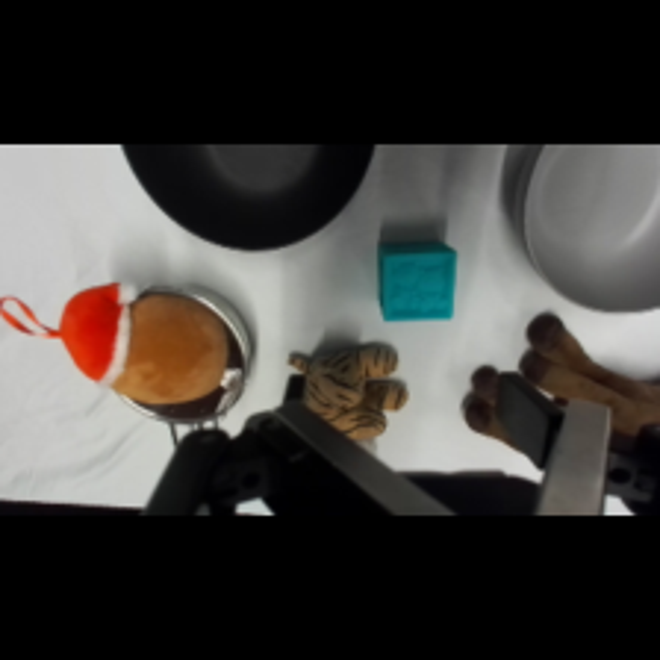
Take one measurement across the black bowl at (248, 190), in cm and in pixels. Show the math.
True span ≈ 14.5 cm
Edge pixels: (151, 197), (352, 197)
Span in pixels = 352 − 151 = 201 px
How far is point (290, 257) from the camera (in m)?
0.328
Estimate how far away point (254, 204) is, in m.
0.306
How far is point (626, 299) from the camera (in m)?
0.291
